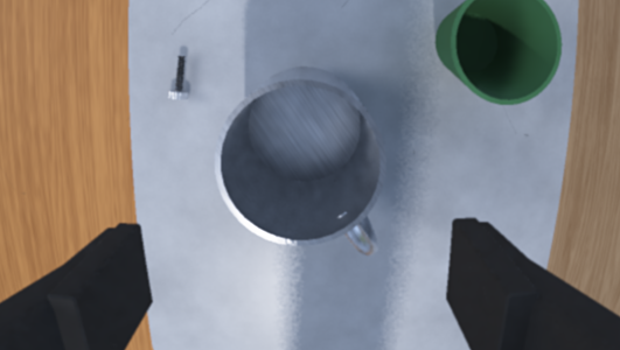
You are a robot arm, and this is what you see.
[INFO] the spot at pixel (48, 134) depth (millimeters): 352
[INFO] the spot at pixel (49, 100) distance from lens (millimeters): 344
[INFO] range the mug seen at (302, 161) to the cup seen at (501, 43) (millimeters): 166
